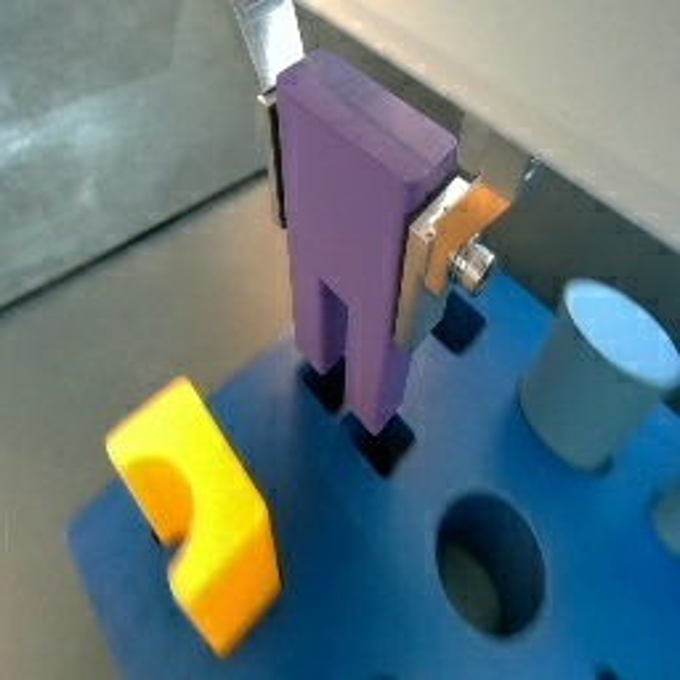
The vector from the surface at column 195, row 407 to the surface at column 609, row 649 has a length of 16 cm.
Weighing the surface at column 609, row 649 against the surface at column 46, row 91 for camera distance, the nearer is the surface at column 609, row 649.
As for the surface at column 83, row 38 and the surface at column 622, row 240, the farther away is the surface at column 83, row 38.
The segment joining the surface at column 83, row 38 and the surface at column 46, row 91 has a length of 4 cm.
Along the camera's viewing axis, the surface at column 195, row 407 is 13 cm out.
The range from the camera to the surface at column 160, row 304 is 29 cm.
